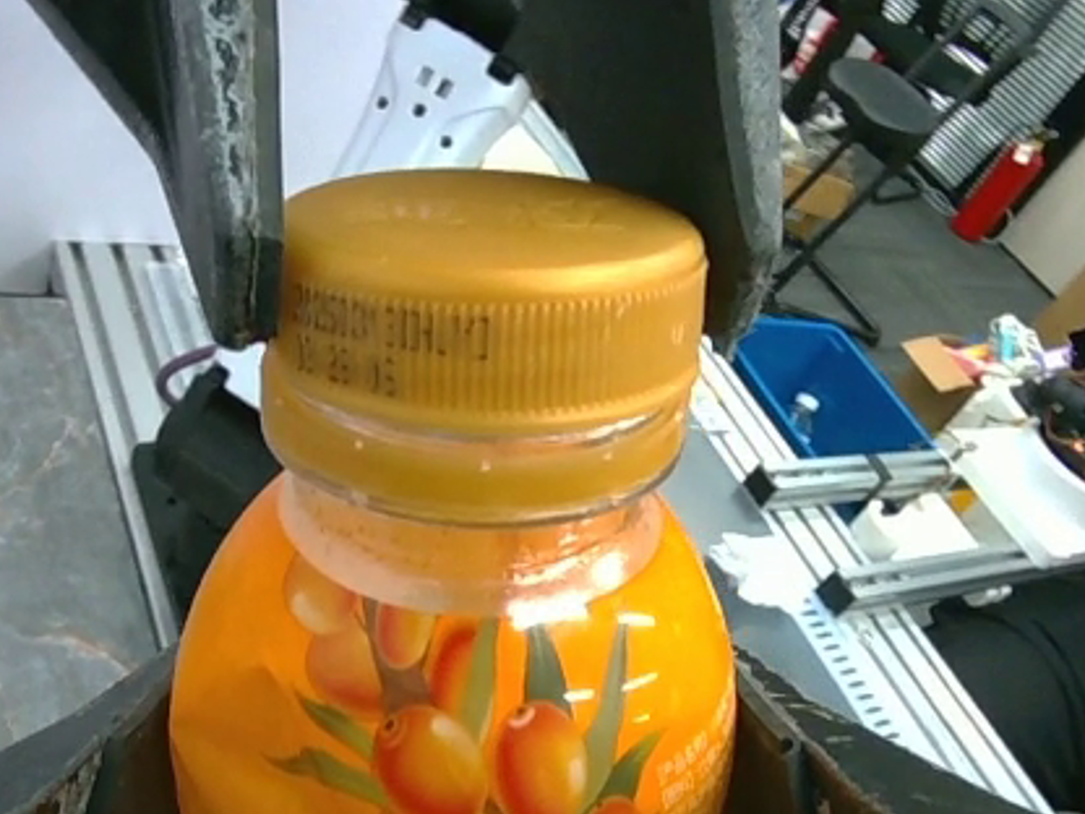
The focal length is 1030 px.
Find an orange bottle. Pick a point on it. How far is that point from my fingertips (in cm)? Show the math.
Where the fingertips would meet: pixel (455, 642), depth ≈ 14.9 cm
Orange bottle: pixel (455, 687), depth ≈ 8.8 cm
Forward = object depth − fingertip depth = 8.8 − 14.9 = -6.1 cm
Right of the fingertips ≈ 0.1 cm
Down from the fingertips ≈ -0.4 cm
Straight-line distance = √(forward² + right² + down²) = √((-6.1)² + 0.1² + (-0.4)²) = 6.1 cm
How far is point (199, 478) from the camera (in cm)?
50.5
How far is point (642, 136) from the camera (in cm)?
10.3
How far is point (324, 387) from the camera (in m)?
0.082
